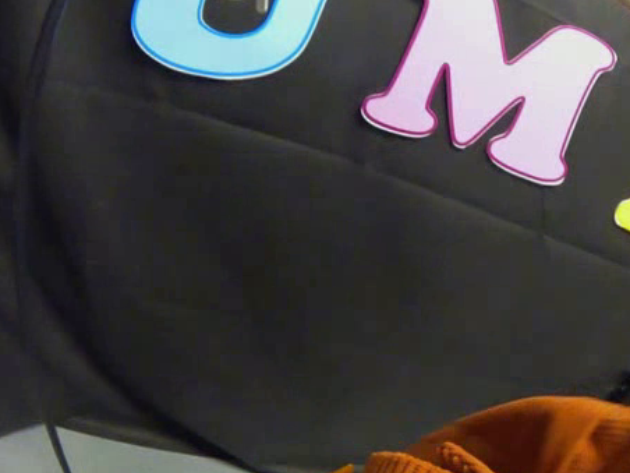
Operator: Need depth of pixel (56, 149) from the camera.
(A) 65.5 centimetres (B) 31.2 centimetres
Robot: (A) 65.5 centimetres
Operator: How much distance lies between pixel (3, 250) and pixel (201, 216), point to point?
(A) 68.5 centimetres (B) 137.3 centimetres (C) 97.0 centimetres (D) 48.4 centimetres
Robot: (D) 48.4 centimetres
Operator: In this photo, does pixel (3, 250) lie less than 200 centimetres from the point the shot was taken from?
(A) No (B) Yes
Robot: (B) Yes
